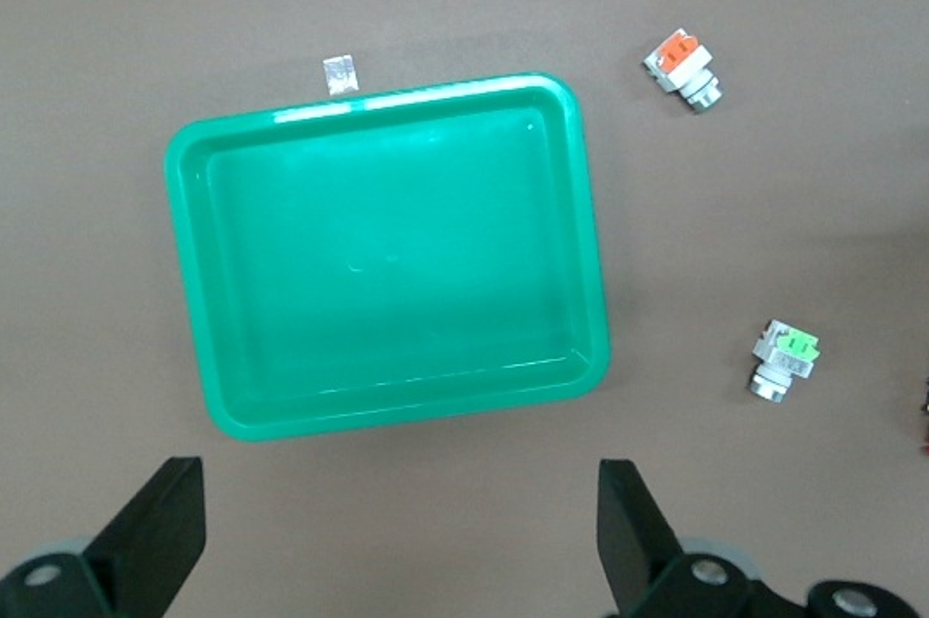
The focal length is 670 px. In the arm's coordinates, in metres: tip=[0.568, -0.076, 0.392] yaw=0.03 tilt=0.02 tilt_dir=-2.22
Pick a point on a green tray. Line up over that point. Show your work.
Green tray: pixel (391, 102)
Spot straight below the gripper: (440, 246)
Gap right in the picture ≈ -0.034 m
Gap up in the picture ≈ 0.118 m
Picture right, in the arm's axes = (cos(yaw), sin(yaw)) = (cos(0.03), sin(0.03)) = (1.000, 0.030)
Picture up, in the arm's axes = (-sin(yaw), cos(yaw)) = (-0.030, 1.000)
Move = gap right · picture right + gap up · picture up = -0.034 · (1.000, 0.030) + 0.118 · (-0.030, 1.000) = (-0.038, 0.117) m
New position = tip + move = (0.568, -0.076) + (-0.038, 0.117) = (0.530, 0.041) m
Distance to move = √((-0.038)² + 0.117²) = 0.123 m
Lined up before the move (within 0.02 m)? 0.123 ≥ 0.02, so no
